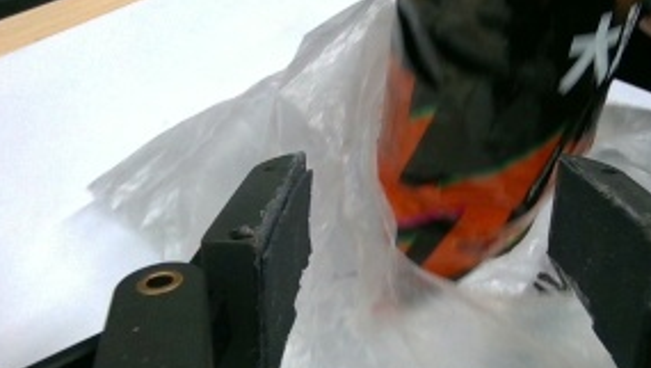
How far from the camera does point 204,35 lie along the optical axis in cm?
46.5

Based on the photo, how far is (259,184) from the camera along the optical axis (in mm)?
89

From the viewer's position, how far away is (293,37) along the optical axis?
0.471 meters

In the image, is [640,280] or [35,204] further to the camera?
[35,204]

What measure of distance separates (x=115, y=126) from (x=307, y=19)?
0.716ft

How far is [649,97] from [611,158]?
0.404ft

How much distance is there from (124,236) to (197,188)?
4.9cm

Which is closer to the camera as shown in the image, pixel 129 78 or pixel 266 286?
pixel 266 286

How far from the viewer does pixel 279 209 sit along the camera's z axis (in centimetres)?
8.4

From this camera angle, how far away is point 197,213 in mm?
318

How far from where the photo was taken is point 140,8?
489 millimetres

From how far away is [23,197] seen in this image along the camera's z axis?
326 mm

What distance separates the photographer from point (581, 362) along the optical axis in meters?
0.249

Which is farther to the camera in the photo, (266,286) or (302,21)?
(302,21)

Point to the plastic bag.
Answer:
[282, 147]

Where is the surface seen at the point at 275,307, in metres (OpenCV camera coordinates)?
(-0.008, 0.019, 0.080)

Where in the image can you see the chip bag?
[499,78]

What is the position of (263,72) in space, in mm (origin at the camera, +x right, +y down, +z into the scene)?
(-52, -96, 430)

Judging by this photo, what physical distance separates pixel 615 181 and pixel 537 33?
81 mm
